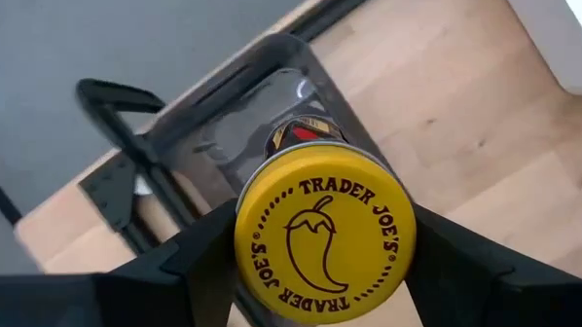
Q: How far back is the point at [12, 185] relative to the yellow-lidded jar at [324, 231], as seen by the camera? Roughly is fine.
A: Subtracting the depth of the yellow-lidded jar at [324, 231] from that of the point at [12, 185] gives 113 centimeters.
Q: Does the point at [1, 258] or the point at [399, 141] sit farther from the camera?
A: Of the point at [1, 258] and the point at [399, 141], the one with the larger depth is the point at [1, 258].
Q: Camera-to-point at [391, 18] range? Roughly is fine.
A: The z-distance from the camera to the point at [391, 18] is 28 centimeters.
Q: Judging by depth only, is the point at [563, 161] nearer to the viewer than the point at [423, 230]? True or false?
A: false
Q: The point at [329, 305] is how far from the camera? Roughly is fine.
A: The distance between the camera and the point at [329, 305] comes out to 8 centimeters.
Q: How far from the point at [563, 161] is the yellow-lidded jar at [324, 231]? Roughly is fine.
A: The estimated distance from the point at [563, 161] to the yellow-lidded jar at [324, 231] is 32 centimeters.
